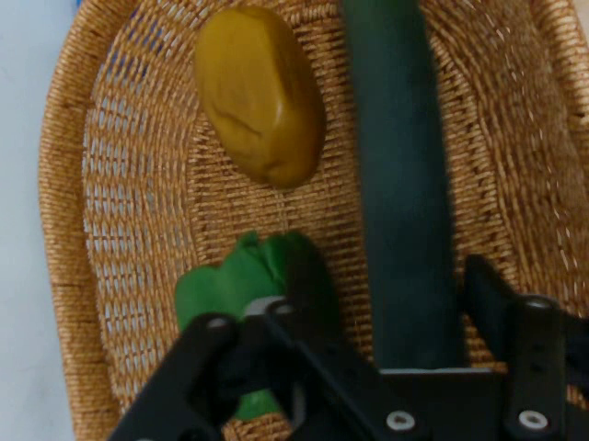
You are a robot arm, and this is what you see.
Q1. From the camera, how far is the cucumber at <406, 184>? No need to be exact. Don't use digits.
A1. eighteen centimetres

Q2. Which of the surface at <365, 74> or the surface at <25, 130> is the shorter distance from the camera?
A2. the surface at <365, 74>

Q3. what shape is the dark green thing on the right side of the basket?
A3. long, straight and narrow

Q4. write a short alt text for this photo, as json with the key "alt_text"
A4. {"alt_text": "a robot gripper over a wicker basket holding a yellow item, a green pepper and a long dark green vegetable"}

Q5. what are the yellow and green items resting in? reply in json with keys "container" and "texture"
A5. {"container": "basket", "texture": "woven"}

